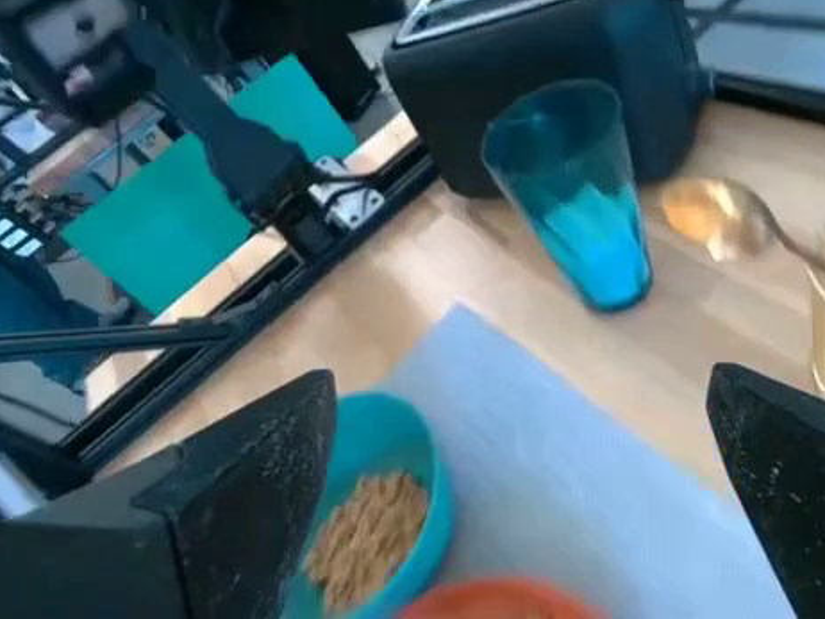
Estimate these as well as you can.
Operator: To guard the gold spoon near <711, 209> against a sideways collision with the translucent teal cup near <586, 191>, on which side of the gold spoon near <711, 209> should a bumper go, left or right?
Robot: left
Operator: If the arm must approach the translucent teal cup near <586, 191> from the side without crossing over the gold spoon near <711, 209> in the image, should it come from the left or right?
Robot: left
